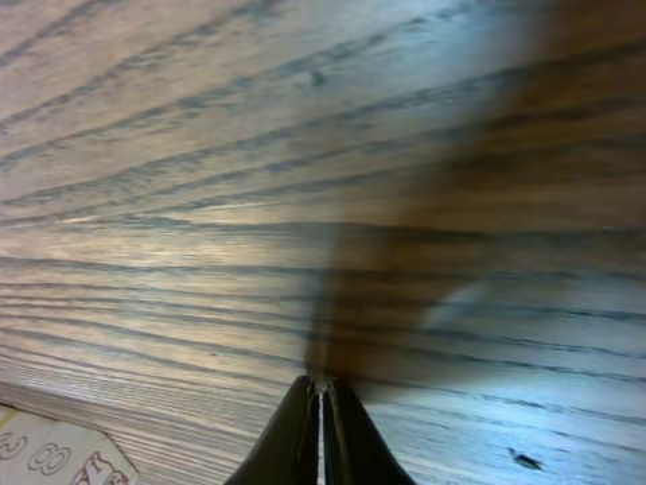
From where the picture was taken, pixel <147, 244> is about 9.4 centimeters away.
The segment joining pixel <57, 119> and pixel <641, 357> has a length of 10.8 centimeters.
Measured from the camera, pixel <435, 299> is 7.4 centimeters away.
As far as I can tell, pixel <57, 119> is 8.2 centimeters from the camera.
From where the picture was taken, pixel <641, 357> is about 6.5 centimeters away.
From the viewpoint of this photo, pixel <66, 35> is 7.1 centimeters away.
